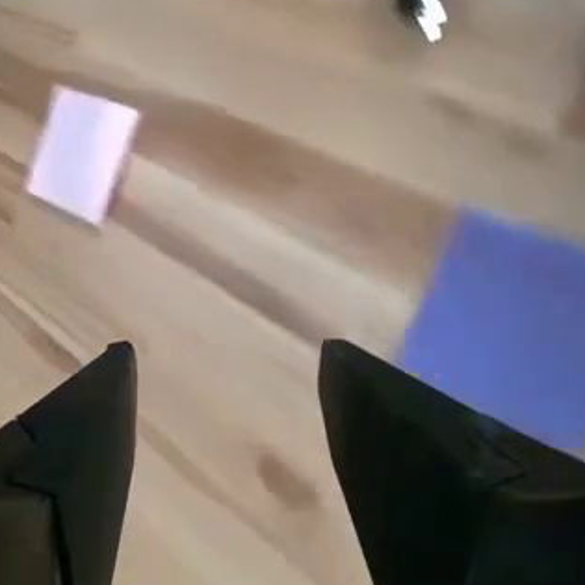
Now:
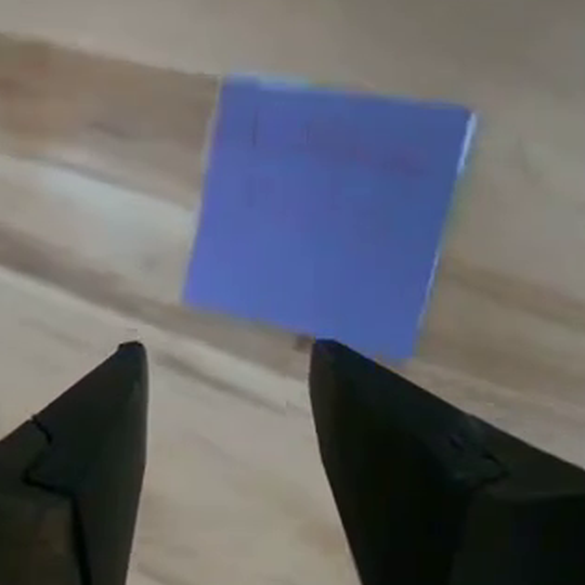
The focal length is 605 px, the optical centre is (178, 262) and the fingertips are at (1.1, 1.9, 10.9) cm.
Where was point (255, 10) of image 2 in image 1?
[496, 164]
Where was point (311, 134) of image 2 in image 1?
[524, 263]
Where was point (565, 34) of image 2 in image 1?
out of view
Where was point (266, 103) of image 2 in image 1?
[492, 232]
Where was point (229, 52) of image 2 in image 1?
[470, 190]
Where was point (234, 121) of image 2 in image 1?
[463, 240]
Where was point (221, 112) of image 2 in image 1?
[453, 231]
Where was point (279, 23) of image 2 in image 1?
[514, 177]
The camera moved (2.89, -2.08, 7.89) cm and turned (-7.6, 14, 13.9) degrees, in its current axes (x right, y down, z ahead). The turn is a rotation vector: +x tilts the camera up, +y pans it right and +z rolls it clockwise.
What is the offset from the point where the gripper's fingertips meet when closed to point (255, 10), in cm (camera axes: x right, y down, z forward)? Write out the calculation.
Same point in image 1: (496, 164)
Lens distortion: too large to triangulate
Depth by eye ≈ 19.7 cm
Right of the camera = (x - centre x) * depth / focal length = (255 - 178) * 19.7 / 605 = 2.5 cm
Down from the camera = (y - centre y) * depth / focal length = (10 - 262) * 19.7 / 605 = -8.2 cm
Offset = (right, down, depth) - fingertips = (2.5, -8.2, 19.7) - (1.1, 1.9, 10.9) = (1.4, -10.1, 8.8) cm
Is that point where the fingertips would close? no
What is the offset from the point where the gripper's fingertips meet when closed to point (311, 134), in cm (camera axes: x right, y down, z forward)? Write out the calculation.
Same point in image 1: (524, 263)
Lens distortion: small, but the parallax is too slight for a reliable depth
Depth by eye ≈ 19.1 cm
Right of the camera = (x - centre x) * depth / focal length = (311 - 178) * 19.1 / 605 = 4.2 cm
Down from the camera = (y - centre y) * depth / focal length = (134 - 262) * 19.1 / 605 = -4.0 cm
Offset = (right, down, depth) - fingertips = (4.2, -4.0, 19.1) - (1.1, 1.9, 10.9) = (3.1, -5.9, 8.2) cm
Is that point where the fingertips would close? no
